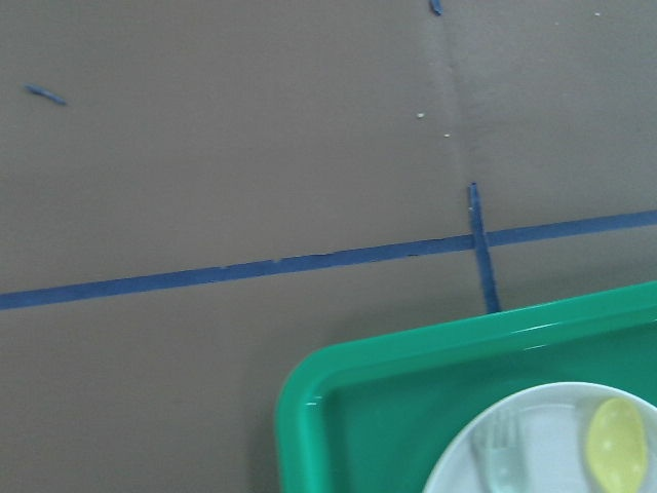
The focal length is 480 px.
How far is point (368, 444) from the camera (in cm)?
28.0
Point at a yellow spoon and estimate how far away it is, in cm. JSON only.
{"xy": [617, 454], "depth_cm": 28.0}
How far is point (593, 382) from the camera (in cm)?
30.0
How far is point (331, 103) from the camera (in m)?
0.330
